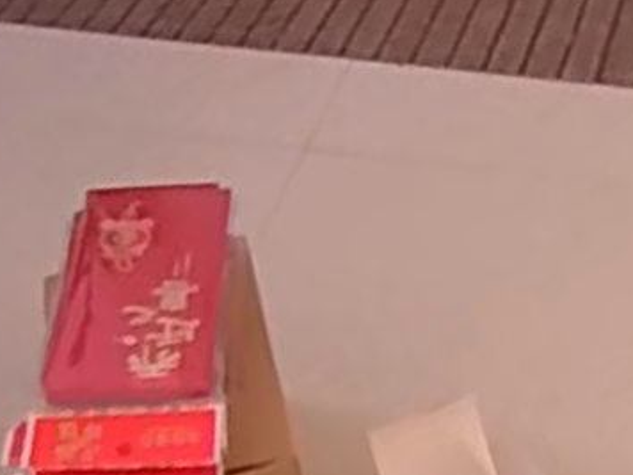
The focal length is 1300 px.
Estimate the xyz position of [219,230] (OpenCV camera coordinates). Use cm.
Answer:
(-5.8, -0.4, 77.6)

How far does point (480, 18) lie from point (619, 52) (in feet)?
0.456

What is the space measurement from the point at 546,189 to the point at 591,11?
0.854 feet

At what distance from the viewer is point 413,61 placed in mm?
1219

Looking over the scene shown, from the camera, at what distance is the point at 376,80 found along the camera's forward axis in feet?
3.976

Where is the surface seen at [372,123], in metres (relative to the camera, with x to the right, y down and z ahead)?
(0.050, -0.102, 1.163)

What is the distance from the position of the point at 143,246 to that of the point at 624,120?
55.5 cm

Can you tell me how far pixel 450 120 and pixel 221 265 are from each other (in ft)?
1.429

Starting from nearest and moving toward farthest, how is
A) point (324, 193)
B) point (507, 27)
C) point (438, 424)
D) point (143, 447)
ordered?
point (143, 447) < point (438, 424) < point (324, 193) < point (507, 27)

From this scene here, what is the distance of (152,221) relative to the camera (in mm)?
773

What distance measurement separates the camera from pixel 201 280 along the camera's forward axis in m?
0.740

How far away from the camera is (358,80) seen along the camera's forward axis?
1.216 m

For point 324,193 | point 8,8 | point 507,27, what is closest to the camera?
point 324,193

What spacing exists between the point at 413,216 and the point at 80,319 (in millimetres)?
411

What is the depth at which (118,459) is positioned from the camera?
0.655 metres

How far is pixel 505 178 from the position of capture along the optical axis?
1.085 meters

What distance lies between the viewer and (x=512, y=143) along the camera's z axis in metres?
1.113

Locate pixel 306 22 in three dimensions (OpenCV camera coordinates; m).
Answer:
(-0.010, -0.213, 1.281)

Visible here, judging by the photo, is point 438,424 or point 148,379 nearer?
point 148,379

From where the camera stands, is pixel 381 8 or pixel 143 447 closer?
pixel 143 447

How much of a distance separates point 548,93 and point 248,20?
0.323 meters

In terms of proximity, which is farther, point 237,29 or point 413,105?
point 237,29

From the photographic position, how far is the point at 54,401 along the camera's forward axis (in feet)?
2.256
